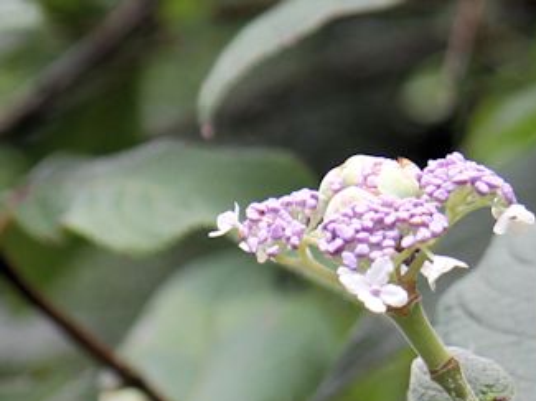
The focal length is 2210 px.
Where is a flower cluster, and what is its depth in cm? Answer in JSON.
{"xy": [375, 221], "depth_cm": 59.6}
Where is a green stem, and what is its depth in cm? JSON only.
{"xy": [439, 362], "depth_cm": 61.1}
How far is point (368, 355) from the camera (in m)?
0.881
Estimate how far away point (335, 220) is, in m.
0.603
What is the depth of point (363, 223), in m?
0.596
